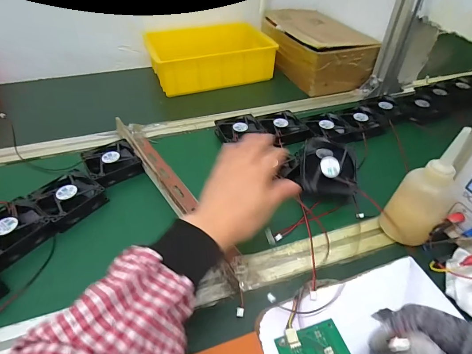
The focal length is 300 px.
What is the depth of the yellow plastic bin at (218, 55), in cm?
74.4
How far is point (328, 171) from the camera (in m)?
0.441
